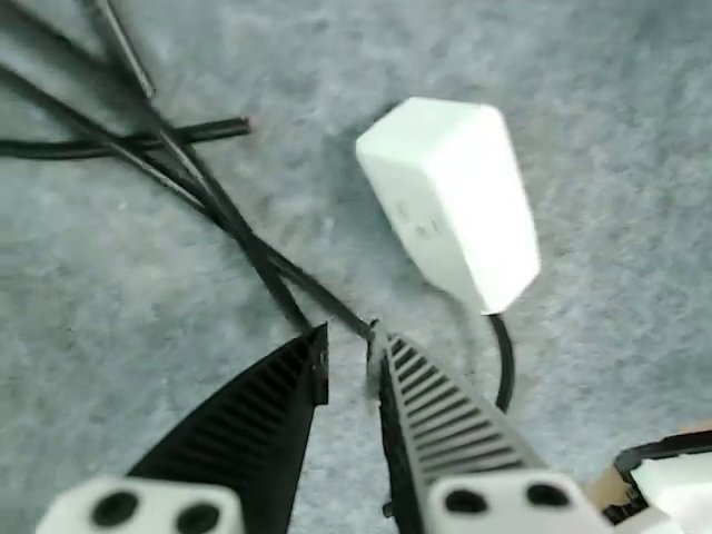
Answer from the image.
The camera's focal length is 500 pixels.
Camera distance of the spot at pixel (624, 100)? No need to be exact.
13 cm.
Where along the depth axis is the white outlet socket block at (452, 201), counting from the camera? No need to be exact.
10 cm.
Which of the spot at pixel (100, 118) and the spot at pixel (500, 361) is at the greater distance from the camera?
The spot at pixel (500, 361).
What distance separates the spot at pixel (138, 493) from the camera? No need to be exact.
7 cm.
How far into the scene is the spot at pixel (218, 56), counting from the camera? No need to be exact.
11 cm.
